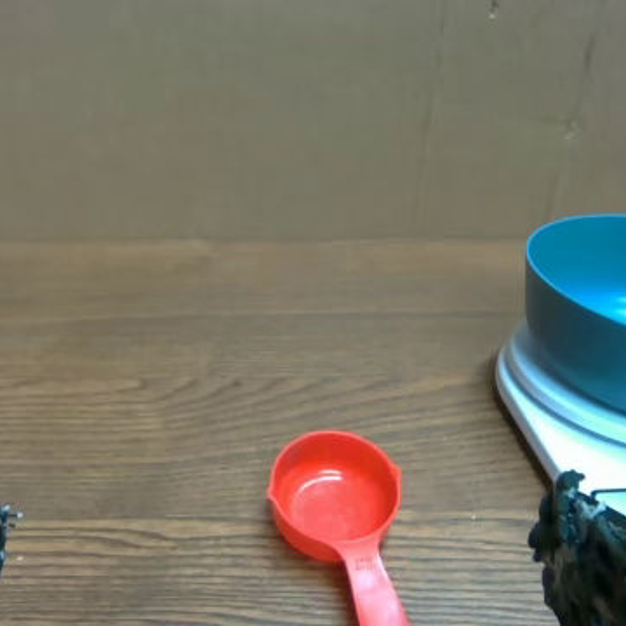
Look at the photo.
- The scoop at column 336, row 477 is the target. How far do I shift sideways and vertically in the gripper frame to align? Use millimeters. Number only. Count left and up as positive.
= -32, -141
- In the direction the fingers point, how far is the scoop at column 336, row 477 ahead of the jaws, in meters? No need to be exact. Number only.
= 0.16
